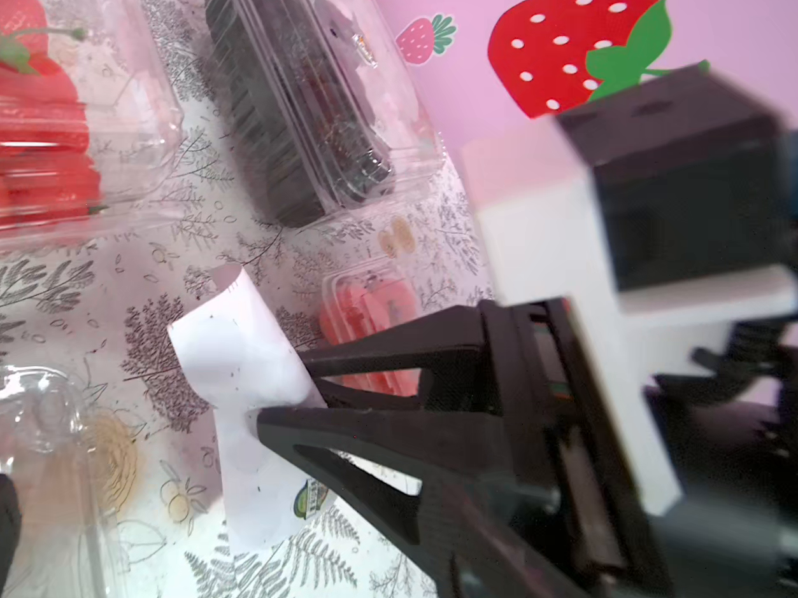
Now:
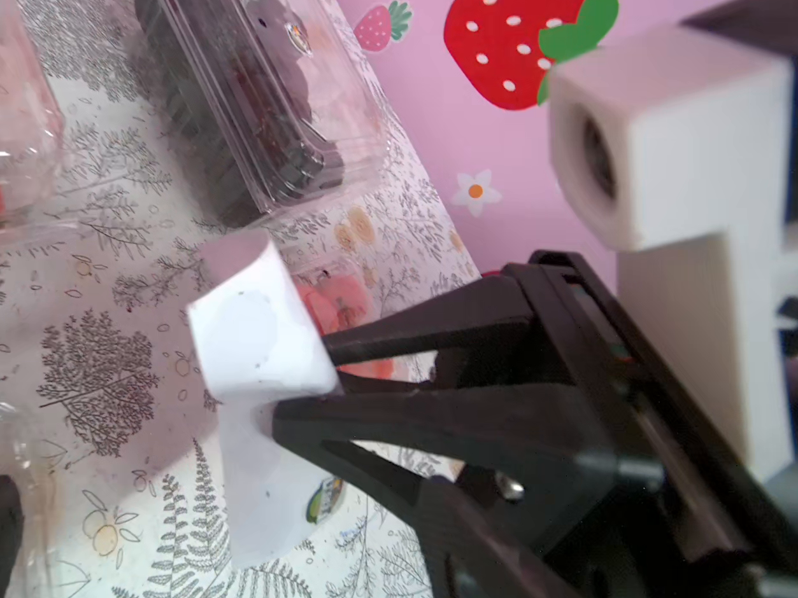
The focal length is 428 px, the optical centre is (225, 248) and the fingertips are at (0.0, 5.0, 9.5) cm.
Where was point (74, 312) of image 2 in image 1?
[151, 295]
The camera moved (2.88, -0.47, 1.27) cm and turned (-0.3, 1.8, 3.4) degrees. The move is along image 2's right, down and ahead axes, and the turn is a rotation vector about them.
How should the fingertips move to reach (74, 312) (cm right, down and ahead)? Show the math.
Same point in image 1: (151, 295)
Lens distortion: small
With the camera's turn undone = (151, 295) rotated by (0.3, -1.8, -3.4) degrees = (140, 298)
Parallax in x = 140 - 74 = 66 px
Pixels from centre = 140 - 225 = -85 px
Depth = (focal length * move right - pixels from centre * move ahead) / parallax = (428 * 2.88 - (-85) * 1.27) / 66 = (1232.64 - (-107.95)) / 66 = 1340.59 / 66 = 20.3 cm
Right of the camera ≈ -7.1 cm
Down from the camera ≈ 2.8 cm
Offset = (right, down, depth) - fingertips = (-7.1, 2.8, 20.3) - (0.0, 5.0, 9.5) = (-7.1, -2.2, 10.8) cm
Would the fingertips close on that exact spot? no
